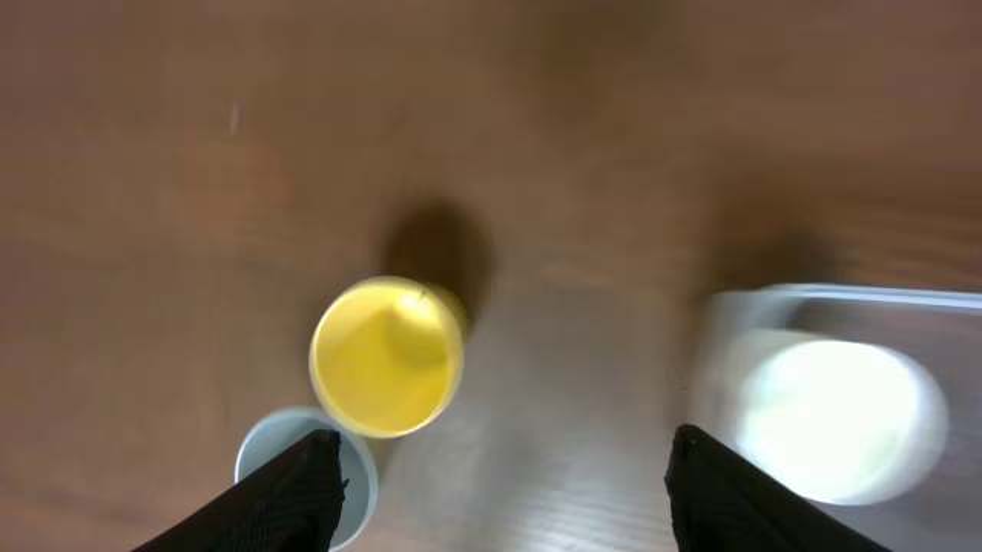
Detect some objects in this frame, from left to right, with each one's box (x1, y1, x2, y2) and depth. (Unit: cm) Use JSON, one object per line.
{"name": "yellow cup", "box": [310, 276, 465, 439], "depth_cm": 31.0}
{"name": "clear plastic container", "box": [689, 285, 982, 552], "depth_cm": 30.3}
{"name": "white cup", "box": [694, 330, 948, 506], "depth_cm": 27.4}

